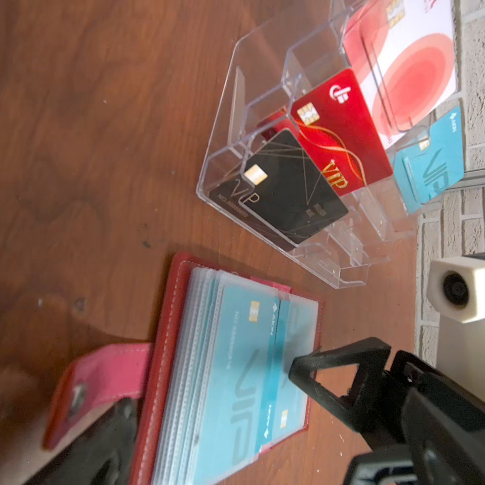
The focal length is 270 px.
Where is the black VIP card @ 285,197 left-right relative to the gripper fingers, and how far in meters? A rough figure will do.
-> Right: 0.01 m
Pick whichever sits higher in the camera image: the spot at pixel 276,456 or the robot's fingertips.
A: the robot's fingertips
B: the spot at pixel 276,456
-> A
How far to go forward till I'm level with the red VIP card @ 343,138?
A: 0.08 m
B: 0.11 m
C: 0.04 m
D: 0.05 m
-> B
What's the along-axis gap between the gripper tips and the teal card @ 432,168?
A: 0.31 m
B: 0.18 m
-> B
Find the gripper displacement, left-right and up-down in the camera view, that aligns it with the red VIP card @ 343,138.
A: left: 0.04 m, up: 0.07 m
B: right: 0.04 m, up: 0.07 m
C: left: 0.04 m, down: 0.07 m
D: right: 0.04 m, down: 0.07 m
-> B
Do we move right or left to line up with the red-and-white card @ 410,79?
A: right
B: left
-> A
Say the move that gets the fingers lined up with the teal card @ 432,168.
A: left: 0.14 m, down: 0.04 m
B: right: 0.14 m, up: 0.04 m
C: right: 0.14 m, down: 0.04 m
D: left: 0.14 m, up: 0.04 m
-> B
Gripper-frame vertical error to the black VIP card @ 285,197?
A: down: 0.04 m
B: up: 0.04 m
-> B
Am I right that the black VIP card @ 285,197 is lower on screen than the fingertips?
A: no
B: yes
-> A
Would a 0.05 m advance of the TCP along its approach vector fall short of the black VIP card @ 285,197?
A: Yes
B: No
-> A
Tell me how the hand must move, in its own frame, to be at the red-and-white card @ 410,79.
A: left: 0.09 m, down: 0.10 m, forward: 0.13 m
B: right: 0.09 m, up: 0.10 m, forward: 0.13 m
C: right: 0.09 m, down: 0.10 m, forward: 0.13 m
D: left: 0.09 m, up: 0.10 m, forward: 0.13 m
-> B
